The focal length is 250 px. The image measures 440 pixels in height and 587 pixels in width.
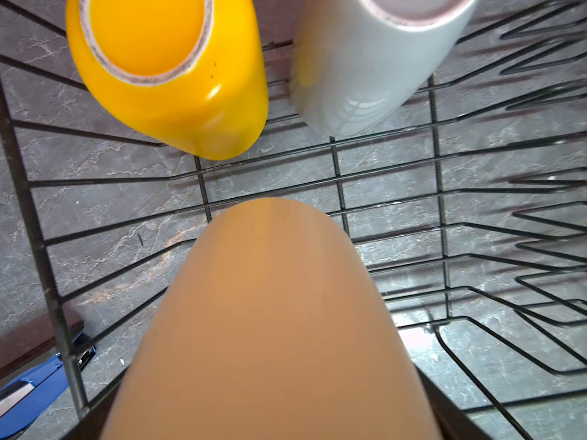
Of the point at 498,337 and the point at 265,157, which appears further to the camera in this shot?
the point at 498,337

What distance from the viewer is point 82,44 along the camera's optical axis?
0.090m

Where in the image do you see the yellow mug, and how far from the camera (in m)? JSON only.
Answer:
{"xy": [170, 76], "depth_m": 0.091}

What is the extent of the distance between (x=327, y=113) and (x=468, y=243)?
181 mm

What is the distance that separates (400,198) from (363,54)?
15.0cm

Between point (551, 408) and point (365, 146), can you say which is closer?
point (365, 146)

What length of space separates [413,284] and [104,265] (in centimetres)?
28.9

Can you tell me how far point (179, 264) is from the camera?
0.223m

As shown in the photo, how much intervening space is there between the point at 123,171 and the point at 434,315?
31.4 cm

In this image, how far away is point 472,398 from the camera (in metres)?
0.262

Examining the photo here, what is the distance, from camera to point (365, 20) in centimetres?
9.1

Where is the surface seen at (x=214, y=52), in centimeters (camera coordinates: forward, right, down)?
(9.3, -3.1, -6.1)

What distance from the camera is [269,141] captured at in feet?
0.701

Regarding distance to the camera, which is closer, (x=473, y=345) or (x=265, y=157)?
(x=265, y=157)

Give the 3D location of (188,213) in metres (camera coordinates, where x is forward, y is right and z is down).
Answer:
(0.217, -0.096, -0.005)

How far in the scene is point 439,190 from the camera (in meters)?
0.231

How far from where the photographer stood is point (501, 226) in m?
0.241

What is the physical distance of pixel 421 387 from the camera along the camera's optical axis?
0.072 m

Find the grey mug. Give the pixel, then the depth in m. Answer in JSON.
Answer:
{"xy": [360, 69], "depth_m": 0.109}
